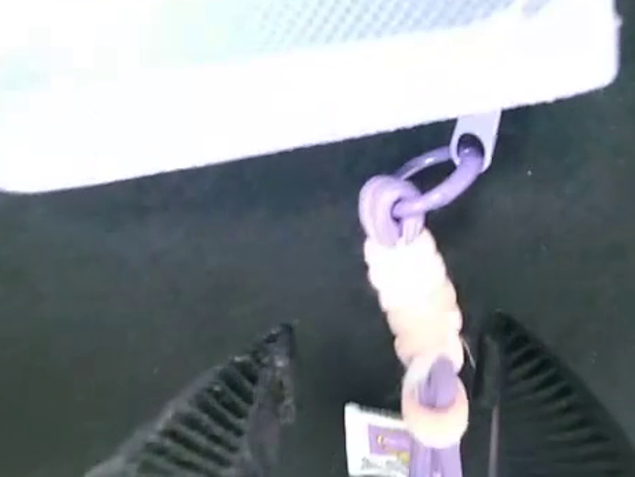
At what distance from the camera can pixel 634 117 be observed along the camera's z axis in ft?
0.426

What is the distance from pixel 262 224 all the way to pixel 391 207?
30 mm

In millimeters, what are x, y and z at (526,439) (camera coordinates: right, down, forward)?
(33, 31, 95)

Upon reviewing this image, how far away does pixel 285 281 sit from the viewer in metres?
0.144

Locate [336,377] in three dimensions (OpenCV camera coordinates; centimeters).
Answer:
(0.5, 3.5, 15.6)

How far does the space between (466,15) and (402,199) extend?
0.037 meters

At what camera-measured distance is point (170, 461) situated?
0.093 m

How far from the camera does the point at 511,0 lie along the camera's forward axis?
0.120 metres

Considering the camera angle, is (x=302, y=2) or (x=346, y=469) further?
(x=346, y=469)

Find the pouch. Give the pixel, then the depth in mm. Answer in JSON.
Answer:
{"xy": [263, 48], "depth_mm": 124}

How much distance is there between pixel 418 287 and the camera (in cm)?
13.2

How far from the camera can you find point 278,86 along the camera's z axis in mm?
126

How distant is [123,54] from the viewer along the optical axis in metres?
0.124

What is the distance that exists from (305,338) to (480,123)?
0.064 m

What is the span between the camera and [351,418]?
6.35 inches

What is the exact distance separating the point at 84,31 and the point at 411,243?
0.075 meters

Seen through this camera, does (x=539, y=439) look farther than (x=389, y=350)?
No
